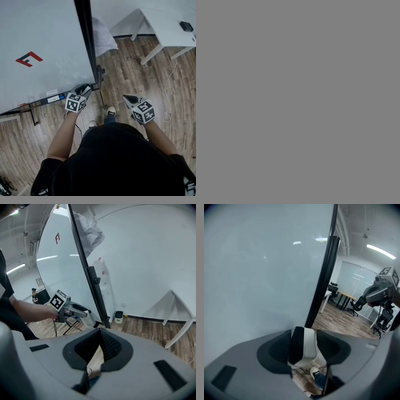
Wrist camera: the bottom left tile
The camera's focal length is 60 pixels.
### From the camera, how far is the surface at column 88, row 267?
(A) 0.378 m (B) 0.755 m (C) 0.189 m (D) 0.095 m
C

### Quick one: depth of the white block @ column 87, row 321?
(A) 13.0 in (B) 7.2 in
A

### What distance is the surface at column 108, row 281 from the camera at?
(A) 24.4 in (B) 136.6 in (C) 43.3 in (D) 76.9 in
C

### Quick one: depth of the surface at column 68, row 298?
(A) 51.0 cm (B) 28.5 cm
B

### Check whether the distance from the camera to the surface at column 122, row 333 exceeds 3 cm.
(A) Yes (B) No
A

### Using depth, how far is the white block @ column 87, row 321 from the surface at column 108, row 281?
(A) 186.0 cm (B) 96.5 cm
B

